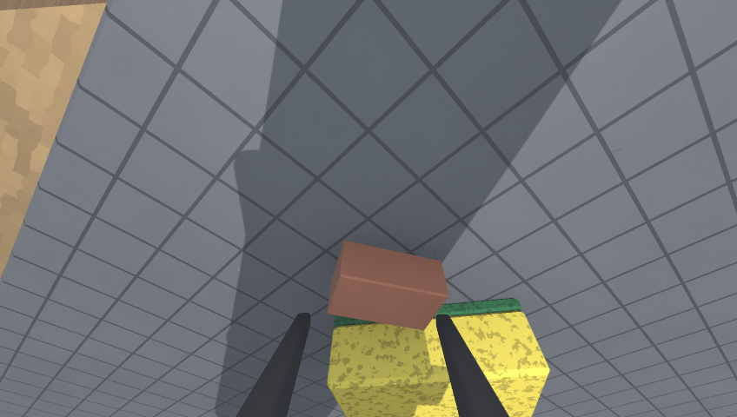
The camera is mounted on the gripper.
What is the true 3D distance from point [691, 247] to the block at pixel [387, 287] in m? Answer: 0.122 metres.
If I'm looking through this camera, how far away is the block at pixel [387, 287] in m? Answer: 0.107 metres.
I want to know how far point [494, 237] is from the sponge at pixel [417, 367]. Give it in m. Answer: 0.061 metres.
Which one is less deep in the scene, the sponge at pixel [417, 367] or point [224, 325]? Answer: The sponge at pixel [417, 367].
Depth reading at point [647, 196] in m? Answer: 0.104 metres.
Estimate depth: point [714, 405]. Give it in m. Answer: 0.208 metres.
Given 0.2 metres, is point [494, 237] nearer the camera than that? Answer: Yes.
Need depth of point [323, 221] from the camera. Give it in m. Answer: 0.113 metres.
